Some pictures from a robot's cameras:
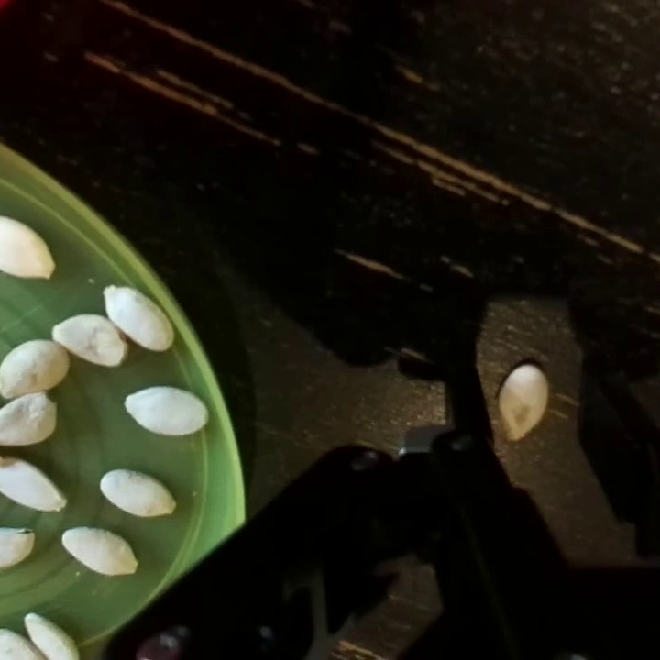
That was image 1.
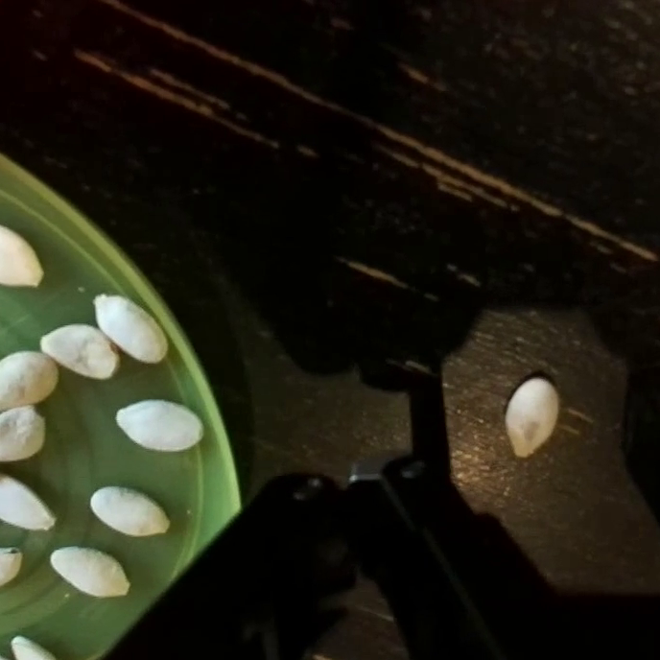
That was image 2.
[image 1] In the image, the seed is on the left.
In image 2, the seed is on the right.
